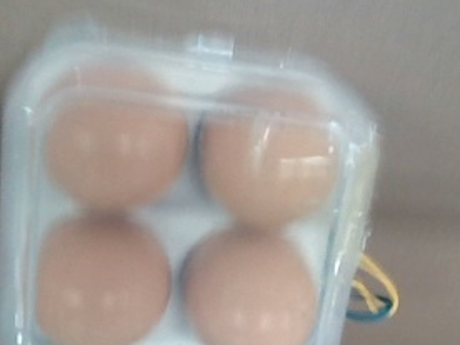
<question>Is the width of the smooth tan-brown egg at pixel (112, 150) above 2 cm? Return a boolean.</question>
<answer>True</answer>
